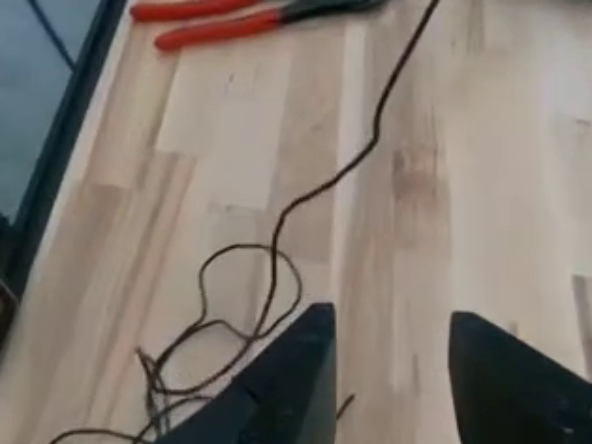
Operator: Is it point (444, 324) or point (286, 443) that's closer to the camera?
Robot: Point (286, 443)
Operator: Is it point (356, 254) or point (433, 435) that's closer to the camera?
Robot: Point (433, 435)
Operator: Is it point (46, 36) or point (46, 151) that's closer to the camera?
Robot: Point (46, 151)
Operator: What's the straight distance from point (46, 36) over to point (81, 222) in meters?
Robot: 1.244 meters
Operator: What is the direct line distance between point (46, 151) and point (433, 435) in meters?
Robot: 0.316 meters
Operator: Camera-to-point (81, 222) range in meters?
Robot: 0.404 meters
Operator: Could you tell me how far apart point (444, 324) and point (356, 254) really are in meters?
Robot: 0.075 meters
